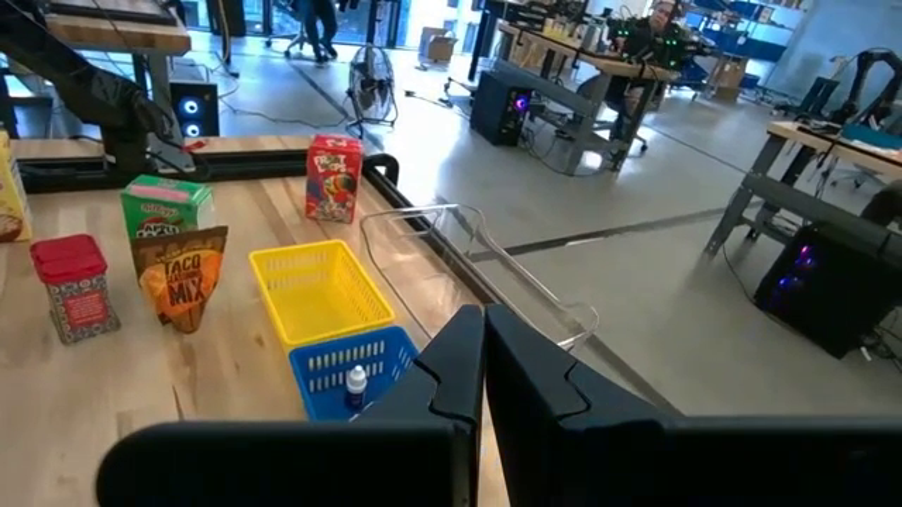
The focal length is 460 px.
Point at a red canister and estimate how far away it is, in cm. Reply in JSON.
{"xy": [71, 282], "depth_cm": 40.0}
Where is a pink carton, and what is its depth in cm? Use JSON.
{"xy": [334, 178], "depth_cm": 66.3}
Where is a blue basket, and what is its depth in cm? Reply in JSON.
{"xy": [338, 368], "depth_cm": 43.8}
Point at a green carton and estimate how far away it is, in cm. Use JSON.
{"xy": [167, 209], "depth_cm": 45.8}
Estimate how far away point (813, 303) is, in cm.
221.3
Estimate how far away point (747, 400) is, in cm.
178.7
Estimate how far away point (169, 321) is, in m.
0.474
